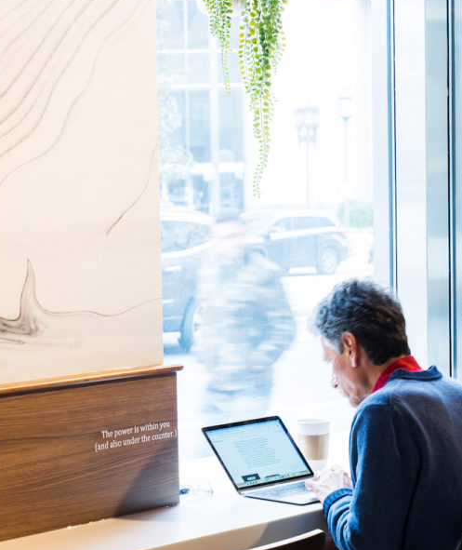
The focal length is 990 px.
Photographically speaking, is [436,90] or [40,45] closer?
[40,45]

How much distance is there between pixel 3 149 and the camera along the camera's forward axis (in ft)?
7.92

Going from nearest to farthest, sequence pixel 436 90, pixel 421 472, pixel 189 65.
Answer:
pixel 421 472, pixel 189 65, pixel 436 90

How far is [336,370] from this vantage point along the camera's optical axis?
103 inches

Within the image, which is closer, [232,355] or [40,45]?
[40,45]

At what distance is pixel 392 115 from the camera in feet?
13.7

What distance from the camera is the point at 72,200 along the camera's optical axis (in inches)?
99.8

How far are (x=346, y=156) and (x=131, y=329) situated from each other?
1679 millimetres

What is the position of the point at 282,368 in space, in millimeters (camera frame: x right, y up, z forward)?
(195, -355, 3804)

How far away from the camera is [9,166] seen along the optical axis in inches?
95.5

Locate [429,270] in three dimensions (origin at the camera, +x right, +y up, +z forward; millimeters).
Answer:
(824, 20, 4161)

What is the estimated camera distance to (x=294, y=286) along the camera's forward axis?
384 cm

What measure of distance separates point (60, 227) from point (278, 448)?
0.96 metres

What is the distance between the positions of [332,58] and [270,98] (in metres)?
0.59

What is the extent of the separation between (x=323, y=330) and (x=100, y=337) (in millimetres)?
589

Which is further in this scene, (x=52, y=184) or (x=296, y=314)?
(x=296, y=314)

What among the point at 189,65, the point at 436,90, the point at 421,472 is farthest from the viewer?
the point at 436,90

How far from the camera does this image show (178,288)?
11.5 feet

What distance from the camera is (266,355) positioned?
375 centimetres

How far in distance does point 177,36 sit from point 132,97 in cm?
91

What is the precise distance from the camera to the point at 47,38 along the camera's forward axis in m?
2.47

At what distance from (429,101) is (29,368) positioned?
2.30 meters

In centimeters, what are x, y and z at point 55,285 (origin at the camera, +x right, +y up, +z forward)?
(-45, -3, 251)
